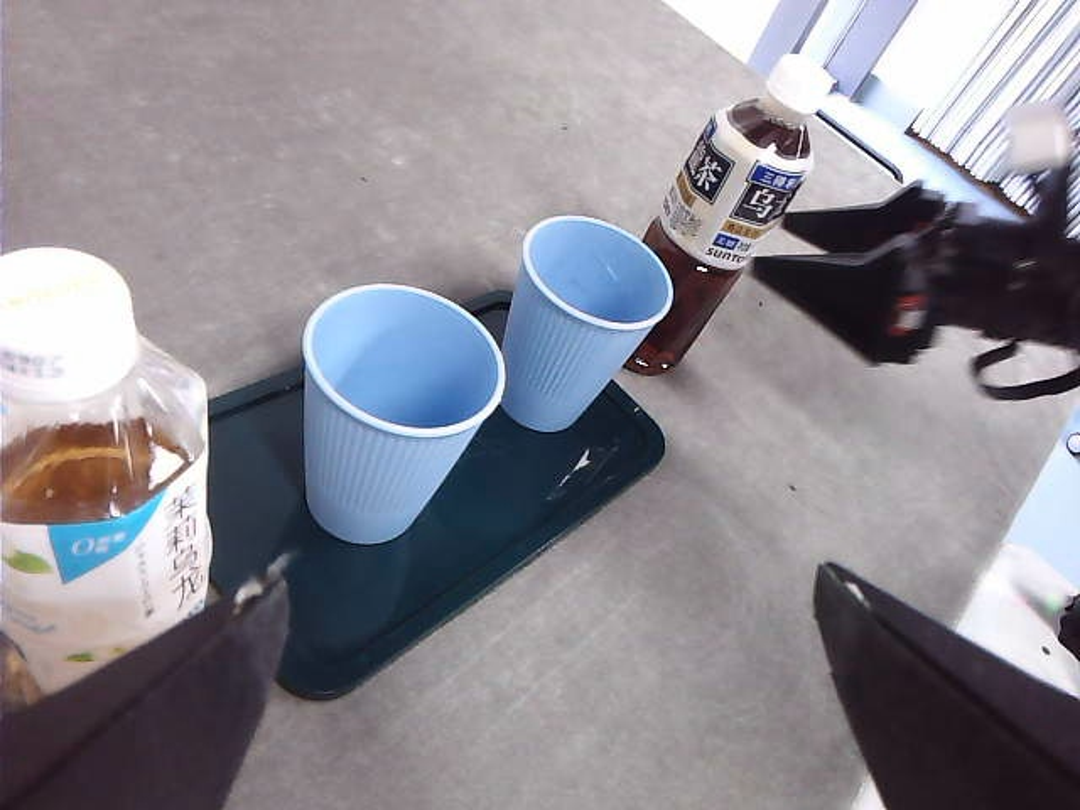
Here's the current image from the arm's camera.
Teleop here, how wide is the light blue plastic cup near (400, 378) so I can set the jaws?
Around 79 millimetres.
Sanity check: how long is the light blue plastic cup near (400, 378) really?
Around 119 millimetres.
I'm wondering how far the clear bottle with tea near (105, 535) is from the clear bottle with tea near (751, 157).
Around 352 millimetres.
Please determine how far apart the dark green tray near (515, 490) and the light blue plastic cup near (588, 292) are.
Around 124 millimetres.
